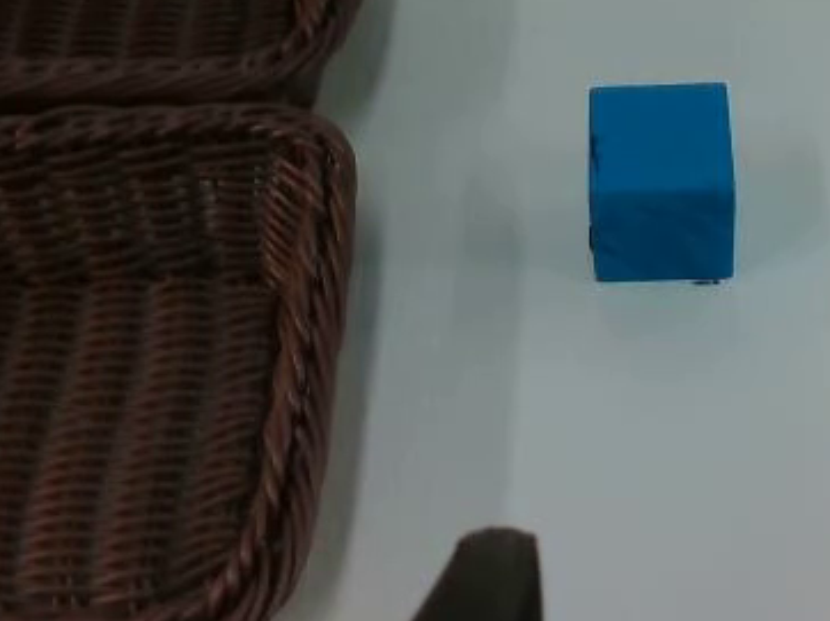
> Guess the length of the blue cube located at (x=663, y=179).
6.7 centimetres
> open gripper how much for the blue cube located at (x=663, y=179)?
4.8 centimetres
